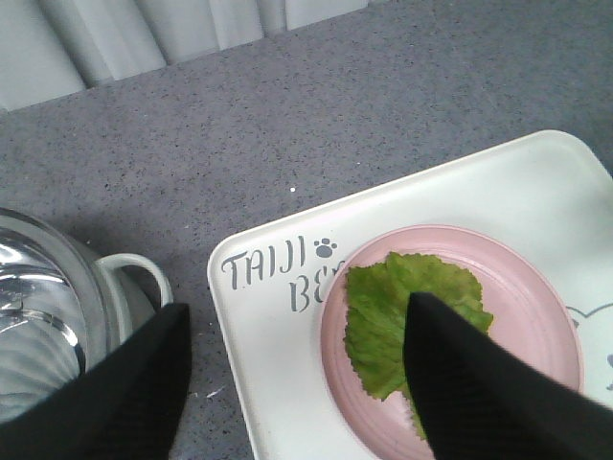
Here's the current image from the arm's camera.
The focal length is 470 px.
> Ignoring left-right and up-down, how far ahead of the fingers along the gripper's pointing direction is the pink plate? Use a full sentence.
The remaining forward travel before the fingers are even with the pink plate is 22.7 cm.
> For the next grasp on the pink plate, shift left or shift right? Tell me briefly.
Measured against the claw, the pink plate lies right.
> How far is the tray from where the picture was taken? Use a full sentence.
Looking through the camera, the tray is about 44.5 cm away.
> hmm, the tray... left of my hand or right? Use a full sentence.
Relative to my fingers, the tray is on my right.
